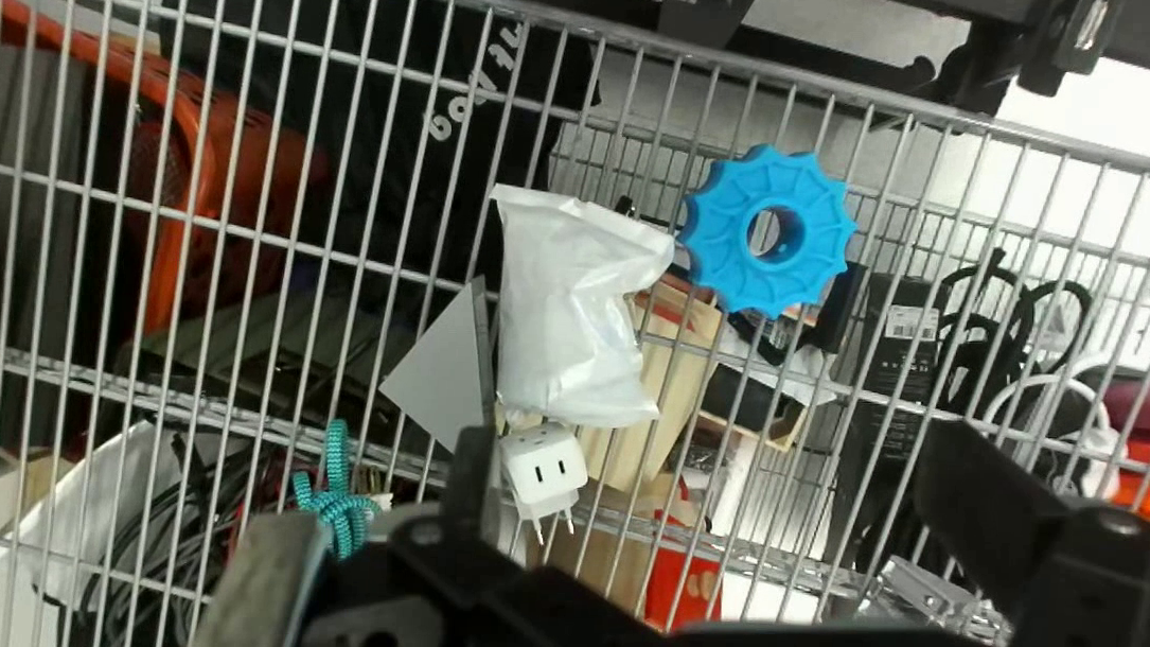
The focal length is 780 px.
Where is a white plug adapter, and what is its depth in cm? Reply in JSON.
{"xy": [543, 452], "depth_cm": 43.5}
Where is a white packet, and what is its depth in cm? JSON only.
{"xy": [585, 256], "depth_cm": 40.2}
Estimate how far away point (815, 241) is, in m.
0.385
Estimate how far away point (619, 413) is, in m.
0.419
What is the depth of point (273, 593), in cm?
10.1
